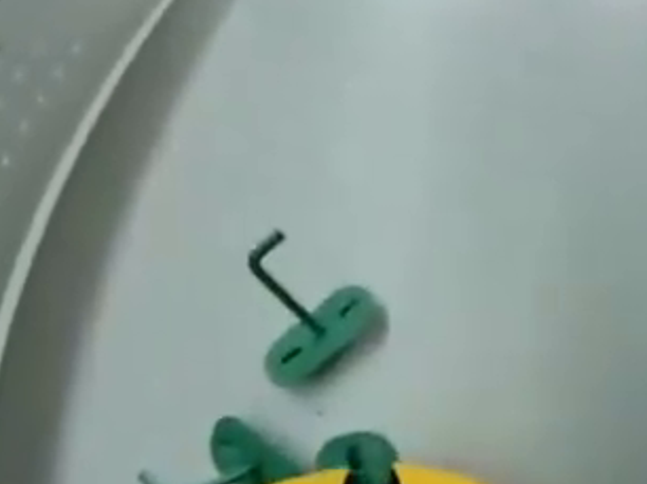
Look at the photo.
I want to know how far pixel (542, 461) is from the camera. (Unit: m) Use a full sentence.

In camera coordinates, pixel (542, 461) has a depth of 0.110m.

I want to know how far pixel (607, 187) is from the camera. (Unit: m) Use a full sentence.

In camera coordinates, pixel (607, 187) has a depth of 0.144m.

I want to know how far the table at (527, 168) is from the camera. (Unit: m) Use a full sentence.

In camera coordinates, the table at (527, 168) has a depth of 0.159m.

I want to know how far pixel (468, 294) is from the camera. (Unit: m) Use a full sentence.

In camera coordinates, pixel (468, 294) has a depth of 0.145m.

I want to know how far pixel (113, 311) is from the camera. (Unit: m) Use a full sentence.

In camera coordinates, pixel (113, 311) has a depth of 0.197m.

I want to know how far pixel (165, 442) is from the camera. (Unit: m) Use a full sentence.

In camera coordinates, pixel (165, 442) has a depth of 0.155m.

